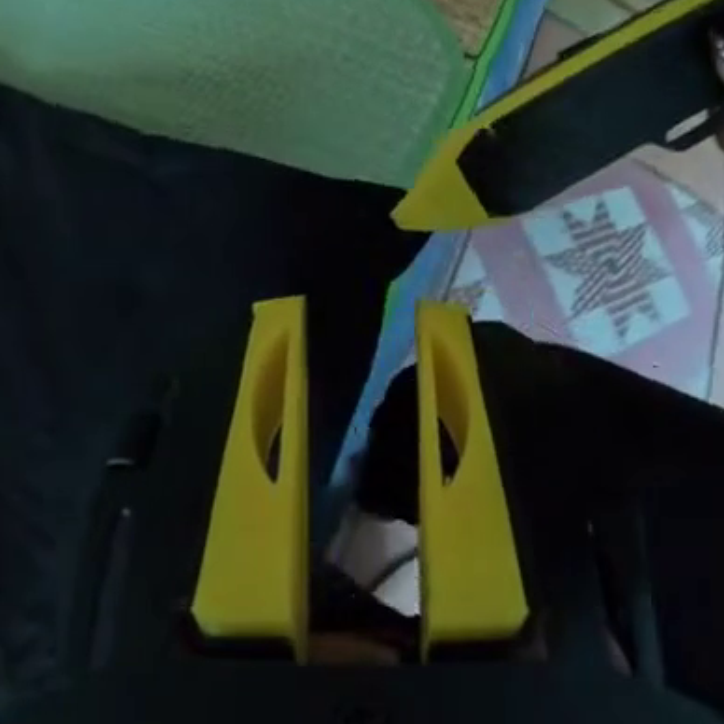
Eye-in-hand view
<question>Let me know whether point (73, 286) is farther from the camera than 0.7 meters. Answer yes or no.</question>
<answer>No.</answer>
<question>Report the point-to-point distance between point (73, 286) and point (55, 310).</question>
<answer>0.020 meters.</answer>
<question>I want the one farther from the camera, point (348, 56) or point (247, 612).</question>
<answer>Point (348, 56).</answer>
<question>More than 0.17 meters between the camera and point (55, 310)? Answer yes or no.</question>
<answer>Yes.</answer>
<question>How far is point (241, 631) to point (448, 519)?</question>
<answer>0.034 meters.</answer>
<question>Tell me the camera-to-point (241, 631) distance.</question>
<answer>0.064 meters.</answer>
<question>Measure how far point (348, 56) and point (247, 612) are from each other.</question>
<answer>0.430 meters.</answer>
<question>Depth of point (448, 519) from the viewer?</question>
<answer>0.076 meters.</answer>
